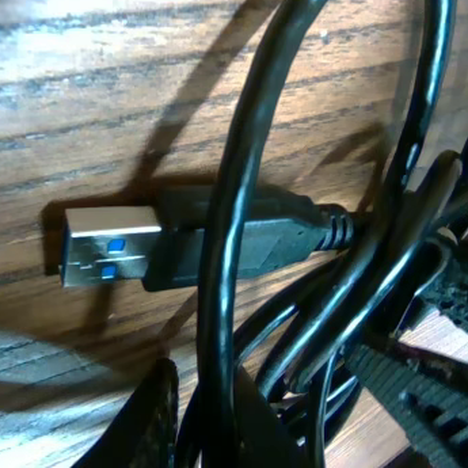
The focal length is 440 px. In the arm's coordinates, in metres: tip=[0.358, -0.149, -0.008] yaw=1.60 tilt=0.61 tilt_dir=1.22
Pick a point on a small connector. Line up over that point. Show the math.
Small connector: at (128, 243)
Spot straight below the gripper: (184, 364)
Offset right in the picture: about -0.012 m
Offset up in the picture: about 0.045 m
Picture right, in the arm's axes = (cos(yaw), sin(yaw)) = (cos(1.60), sin(1.60)) = (-0.029, 1.000)
Picture up, in the arm's axes = (-sin(yaw), cos(yaw)) = (-1.000, -0.029)
Move = offset right * picture right + offset up * picture up = -0.012 * (-0.029, 1.000) + 0.045 * (-1.000, -0.029) = (-0.045, -0.013) m
Goal = tip + move = (0.358, -0.149) + (-0.045, -0.013) = (0.313, -0.162) m
Distance to move = sqrt((-0.045)^2 + (-0.013)^2) = 0.047 m
Already lined up (within 0.02 m)? 0.047 >= 0.02, so no
